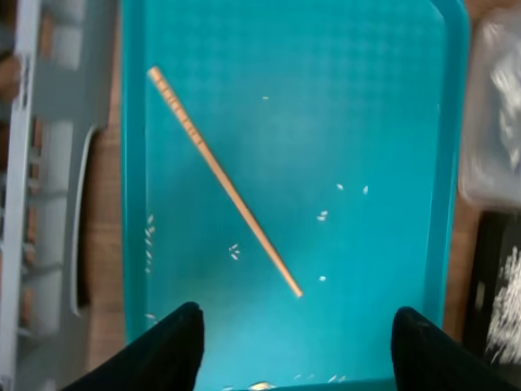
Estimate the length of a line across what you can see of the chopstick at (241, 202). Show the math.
True size ≈ 24.2 cm
Edge pixels: (151, 68), (302, 294)
Apparent size = √((302 - 151)² + (294 - 68)²) = 272 px
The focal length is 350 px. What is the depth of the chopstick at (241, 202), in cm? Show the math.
Distance = focal length · true size / apparent size = 350 · 24.2 / 272 = 31.1 cm
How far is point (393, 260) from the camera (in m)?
0.355
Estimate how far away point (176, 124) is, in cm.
30.2
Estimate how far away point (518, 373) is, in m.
0.385
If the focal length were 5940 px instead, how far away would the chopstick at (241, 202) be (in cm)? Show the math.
Distance = focal length · true size / apparent size = 5940 · 24.2 / 272 = 528.5 cm
